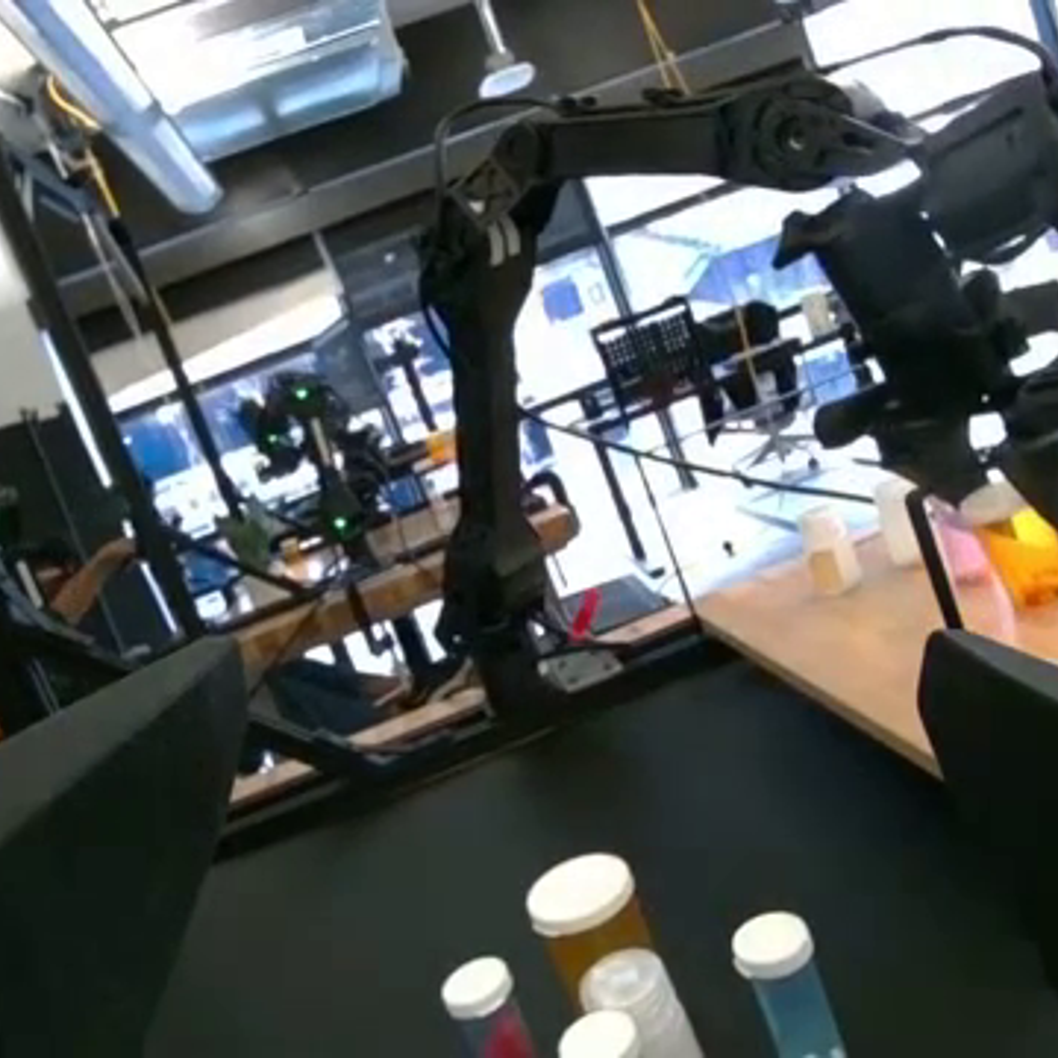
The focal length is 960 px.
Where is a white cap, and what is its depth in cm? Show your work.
Location: (771, 944)
Opposite edges: (733, 954), (808, 939)
Apparent size = sqrt((808 - 733)^2 + (954 - 939)^2) = 76 px
True size: about 2.5 cm
Distance = focal length * true size / apparent size = 960 * 2.5 / 76 = 31.6 cm
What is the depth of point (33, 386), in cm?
354.7
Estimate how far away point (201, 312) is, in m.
3.841
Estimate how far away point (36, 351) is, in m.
3.547
